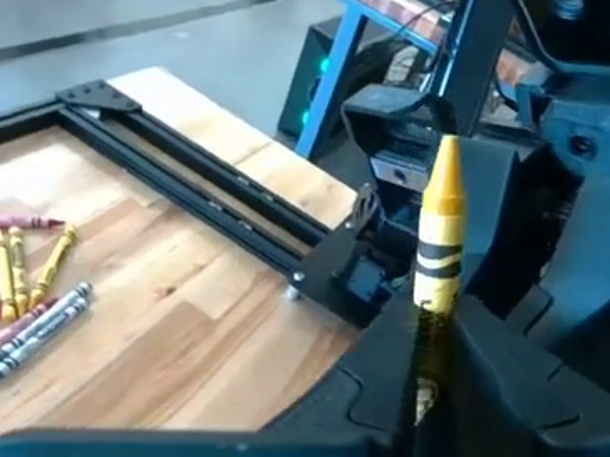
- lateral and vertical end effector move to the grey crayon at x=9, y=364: left by 26.8 cm / down by 15.4 cm
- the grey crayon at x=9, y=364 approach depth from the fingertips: 21.5 cm
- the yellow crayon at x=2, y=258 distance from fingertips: 43.9 cm
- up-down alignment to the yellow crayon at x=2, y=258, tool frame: down by 10.7 cm
